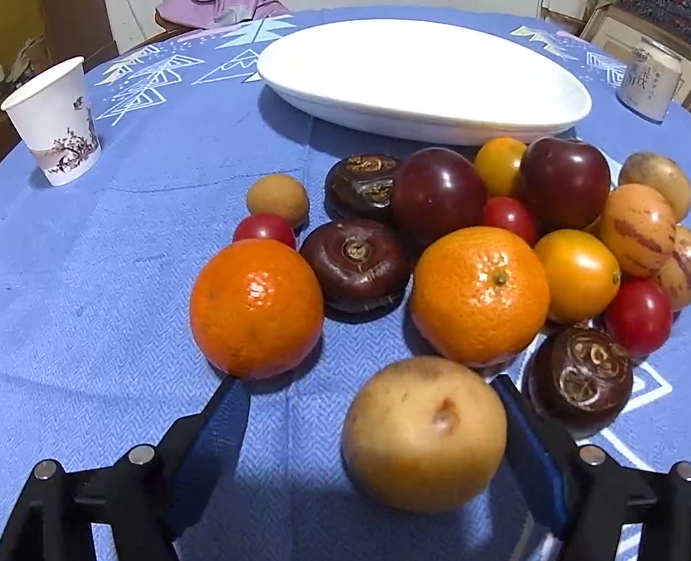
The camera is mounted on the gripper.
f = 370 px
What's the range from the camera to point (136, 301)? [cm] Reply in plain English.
Point (136, 301) appears at a camera distance of 14.8 centimeters.
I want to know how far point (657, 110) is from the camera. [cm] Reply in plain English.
Along the camera's viewing axis, point (657, 110) is 26.5 centimeters out.
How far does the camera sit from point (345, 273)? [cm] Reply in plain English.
The z-distance from the camera to point (345, 273) is 12.6 centimeters.
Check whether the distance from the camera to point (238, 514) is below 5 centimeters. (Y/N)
N
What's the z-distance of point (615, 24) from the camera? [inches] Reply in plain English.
The camera sees point (615, 24) at a depth of 34.1 inches.
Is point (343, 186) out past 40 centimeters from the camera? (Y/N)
N
